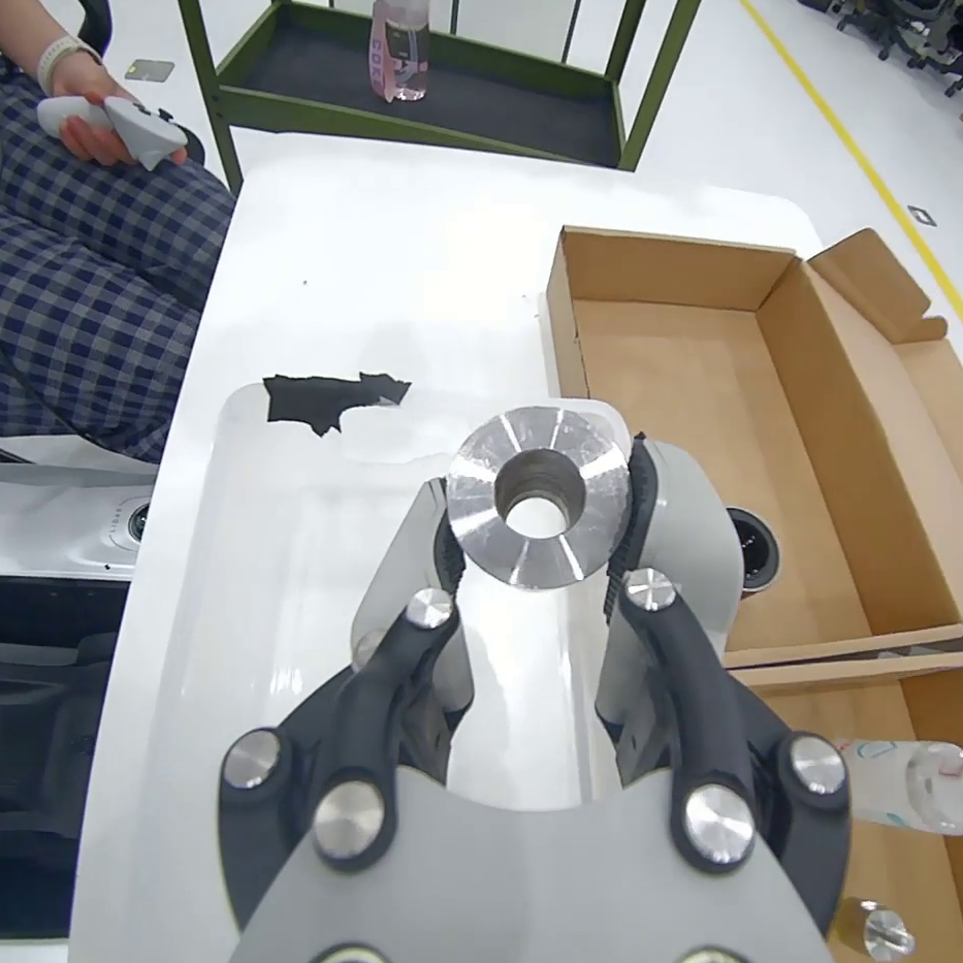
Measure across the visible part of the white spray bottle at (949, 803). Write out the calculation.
Real span ≈ 4.0 cm
Edges: (948, 836), (952, 743)
Span in the image = √((952 − 948)² + (836 − 743)²) = 93 px
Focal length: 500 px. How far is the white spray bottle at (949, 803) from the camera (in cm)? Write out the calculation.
Distance from the camera = focal length × real span ÷ span in the image = 500 × 4.0 ÷ 93 = 21.5 cm
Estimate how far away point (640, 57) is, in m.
2.037
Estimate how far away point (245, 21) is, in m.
1.636
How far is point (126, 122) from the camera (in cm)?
41.1
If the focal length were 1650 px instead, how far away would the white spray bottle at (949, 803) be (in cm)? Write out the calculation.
Distance from the camera = focal length × real span ÷ span in the image = 1650 × 4.0 ÷ 93 = 71.0 cm
